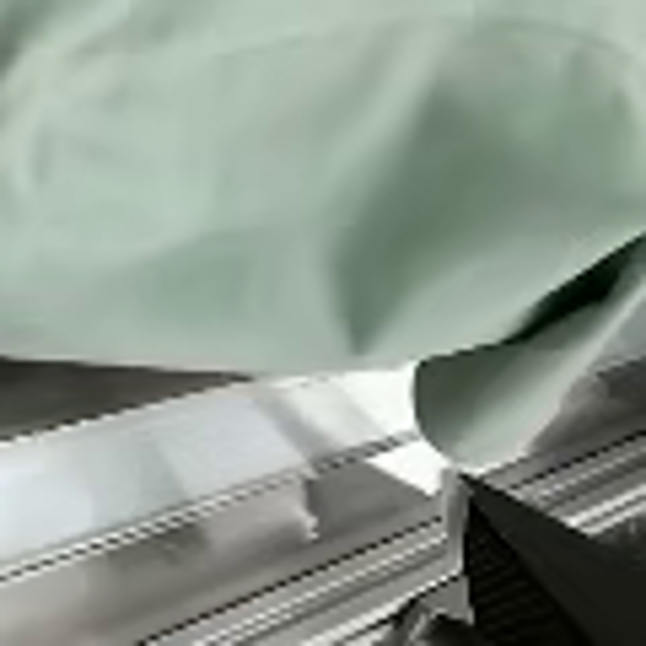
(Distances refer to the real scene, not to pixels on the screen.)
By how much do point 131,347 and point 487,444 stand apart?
117mm

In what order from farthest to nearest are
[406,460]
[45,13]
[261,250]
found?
1. [406,460]
2. [261,250]
3. [45,13]

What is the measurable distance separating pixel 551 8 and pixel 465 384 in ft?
0.301

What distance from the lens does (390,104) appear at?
9.83 inches

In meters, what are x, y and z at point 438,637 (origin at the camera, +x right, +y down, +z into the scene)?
(0.035, 0.097, 0.404)

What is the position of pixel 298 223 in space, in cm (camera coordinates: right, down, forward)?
(-0.5, -1.9, 25.4)

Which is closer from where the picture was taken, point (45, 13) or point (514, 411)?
point (45, 13)

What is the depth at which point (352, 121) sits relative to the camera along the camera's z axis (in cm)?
24.5

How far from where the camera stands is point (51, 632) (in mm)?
296

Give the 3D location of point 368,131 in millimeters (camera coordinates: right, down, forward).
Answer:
(9, -37, 250)

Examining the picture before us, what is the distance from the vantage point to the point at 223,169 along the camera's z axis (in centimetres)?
22.9

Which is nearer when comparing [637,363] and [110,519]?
[110,519]

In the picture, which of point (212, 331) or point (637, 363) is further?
point (637, 363)

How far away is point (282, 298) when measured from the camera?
260mm

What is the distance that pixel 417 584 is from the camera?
40.3cm

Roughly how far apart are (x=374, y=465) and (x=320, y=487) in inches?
0.81

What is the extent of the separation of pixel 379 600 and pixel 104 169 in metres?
0.222

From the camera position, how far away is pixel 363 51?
23.6cm

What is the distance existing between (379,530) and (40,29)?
0.784ft

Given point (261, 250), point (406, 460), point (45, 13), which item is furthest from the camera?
point (406, 460)

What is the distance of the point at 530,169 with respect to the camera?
0.909ft

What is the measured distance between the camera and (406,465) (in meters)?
0.368

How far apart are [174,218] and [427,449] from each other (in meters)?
0.160
